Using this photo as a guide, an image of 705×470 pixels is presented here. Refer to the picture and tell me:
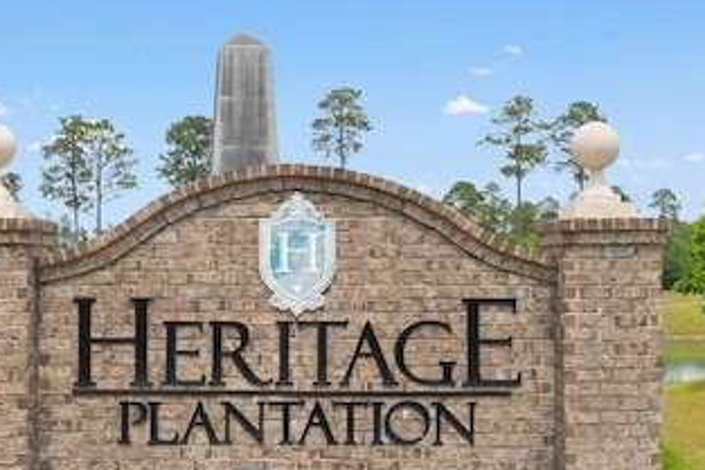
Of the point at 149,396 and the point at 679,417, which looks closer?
the point at 149,396

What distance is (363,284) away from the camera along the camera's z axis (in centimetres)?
876

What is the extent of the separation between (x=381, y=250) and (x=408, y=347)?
3.03 feet

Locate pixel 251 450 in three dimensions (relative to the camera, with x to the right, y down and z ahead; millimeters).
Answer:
(-934, 1990, 8675)

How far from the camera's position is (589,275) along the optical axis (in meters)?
8.67

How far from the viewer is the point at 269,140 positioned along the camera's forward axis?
11226 mm

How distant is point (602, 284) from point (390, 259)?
1.89 m

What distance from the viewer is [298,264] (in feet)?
28.7

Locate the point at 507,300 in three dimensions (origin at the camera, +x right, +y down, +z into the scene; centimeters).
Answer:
(141, 60, 882)

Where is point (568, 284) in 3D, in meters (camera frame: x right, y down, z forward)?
(1.92, 0.45, 8.67)

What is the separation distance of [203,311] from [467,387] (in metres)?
2.51

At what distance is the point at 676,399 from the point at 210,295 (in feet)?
76.4

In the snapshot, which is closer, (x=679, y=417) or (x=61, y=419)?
(x=61, y=419)

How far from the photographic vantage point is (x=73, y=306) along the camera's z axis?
28.2ft

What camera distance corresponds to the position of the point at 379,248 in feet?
28.8

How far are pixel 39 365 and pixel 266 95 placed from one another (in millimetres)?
4386

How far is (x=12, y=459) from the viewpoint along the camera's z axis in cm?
825

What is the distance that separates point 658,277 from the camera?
854 centimetres

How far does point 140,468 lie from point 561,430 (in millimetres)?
3845

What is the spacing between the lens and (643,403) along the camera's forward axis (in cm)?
859
